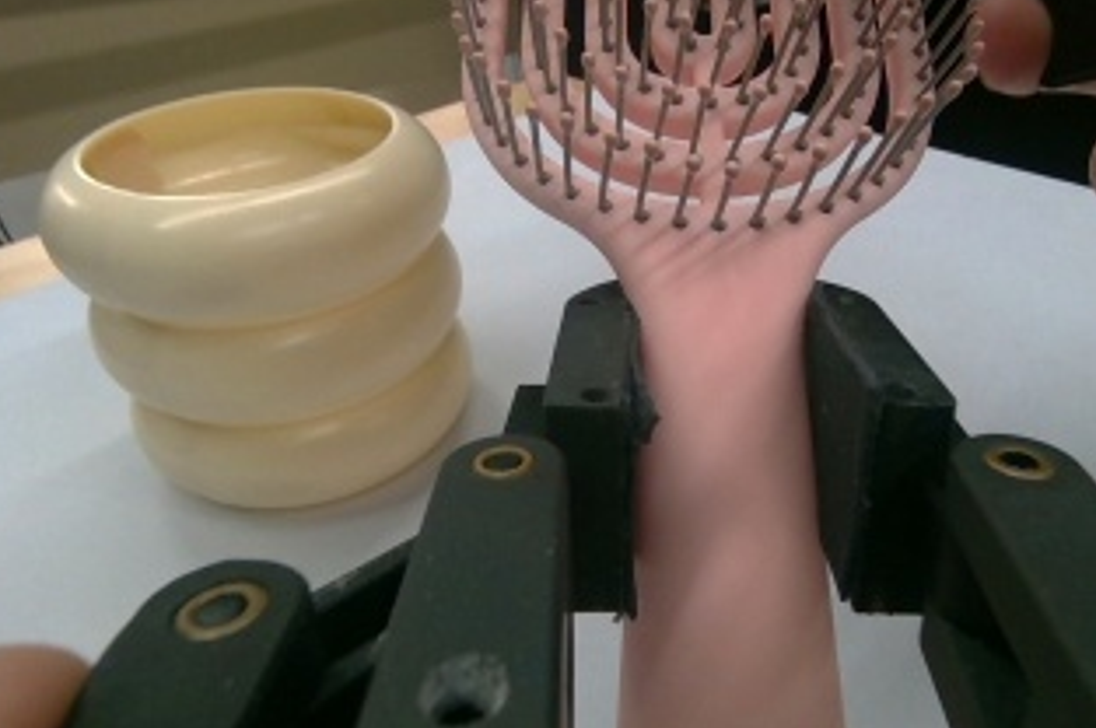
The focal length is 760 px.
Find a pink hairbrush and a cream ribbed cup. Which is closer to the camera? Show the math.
Pink hairbrush: at (646, 134), depth ≈ 9.8 cm
Cream ribbed cup: at (243, 211), depth ≈ 17.6 cm
Depths: 9.8 < 17.6
Closer: pink hairbrush
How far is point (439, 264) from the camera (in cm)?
22.6
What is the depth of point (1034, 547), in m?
0.061
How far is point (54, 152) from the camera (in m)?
1.248
